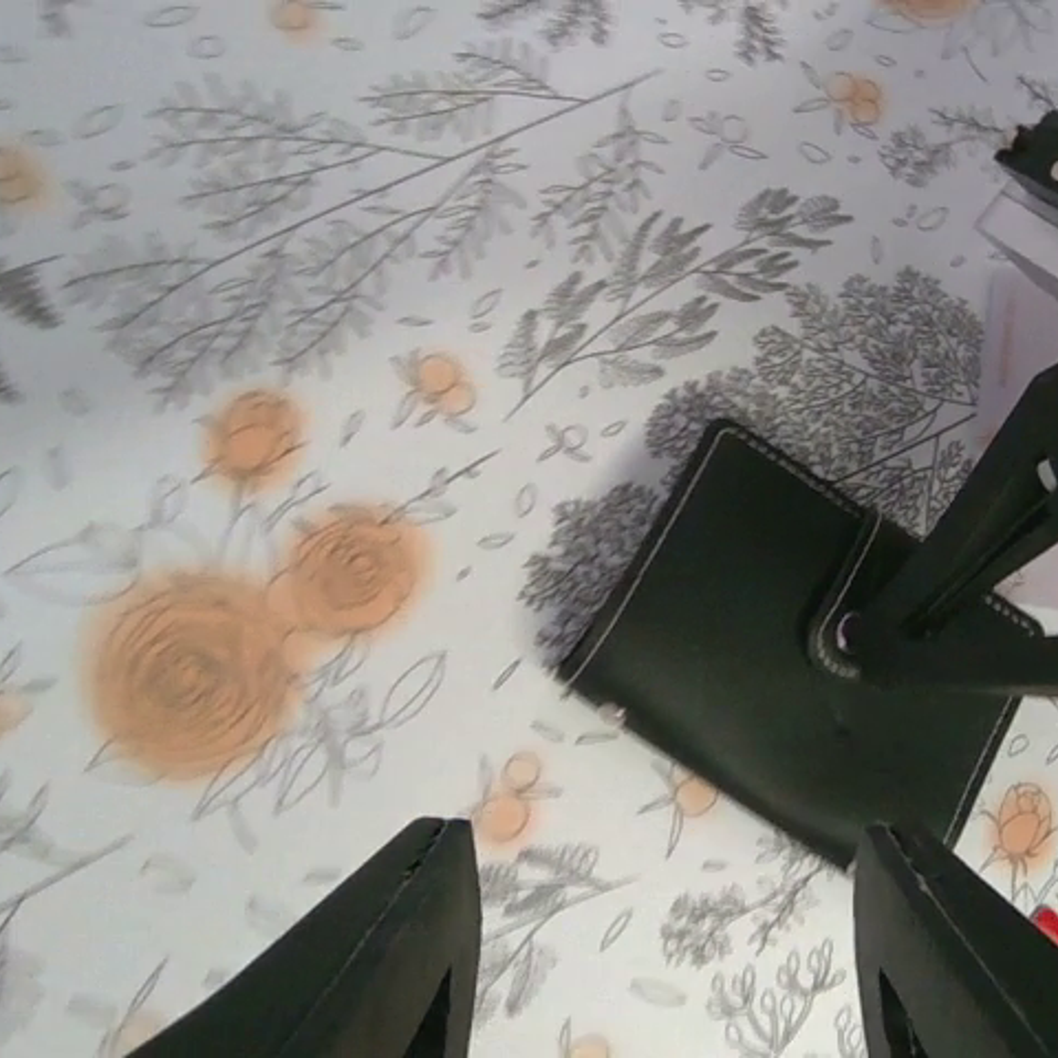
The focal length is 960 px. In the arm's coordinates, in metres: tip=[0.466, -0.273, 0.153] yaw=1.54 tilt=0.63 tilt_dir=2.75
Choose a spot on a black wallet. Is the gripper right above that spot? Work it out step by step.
Black wallet: pixel (706, 651)
Where the gripper would land: (532, 753)
Gap right in the picture ≈ 0.039 m
Gap up in the picture ≈ 0.024 m
Picture right, in the arm's axes = (cos(yaw), sin(yaw)) = (cos(1.54), sin(1.54)) = (0.031, 1.000)
Picture up, in the arm's axes = (-sin(yaw), cos(yaw)) = (-1.000, 0.031)
Move = gap right × picture right + gap up × picture up = 0.039 × (0.031, 1.000) + 0.024 × (-1.000, 0.031) = (-0.023, 0.040) m
Goal = tip + move = (0.466, -0.273) + (-0.023, 0.040) = (0.443, -0.233) m
Length of the move = √((-0.023)² + 0.040²) = 0.046 m
Lined up (within 0.02 m)? 0.046 ≥ 0.02, so no
